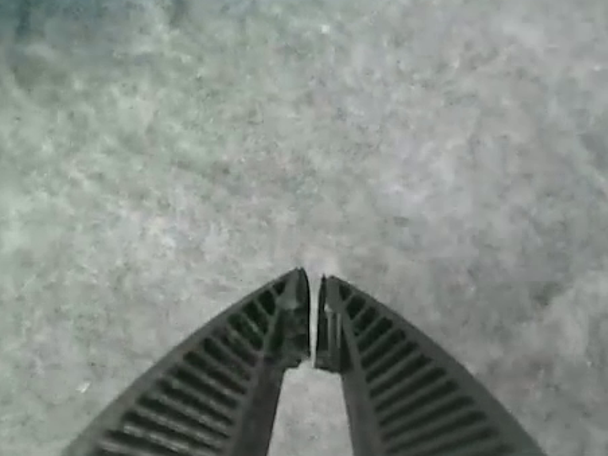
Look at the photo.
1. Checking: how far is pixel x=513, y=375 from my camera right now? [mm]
Roughly 197 mm.
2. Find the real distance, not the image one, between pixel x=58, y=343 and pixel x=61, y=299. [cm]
Roughly 1.3 cm.
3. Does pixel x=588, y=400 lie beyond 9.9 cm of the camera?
Yes.
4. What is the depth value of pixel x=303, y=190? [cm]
Roughly 19.9 cm.
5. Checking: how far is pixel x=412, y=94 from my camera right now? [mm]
Roughly 207 mm.
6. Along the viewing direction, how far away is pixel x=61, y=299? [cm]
Roughly 18.7 cm.
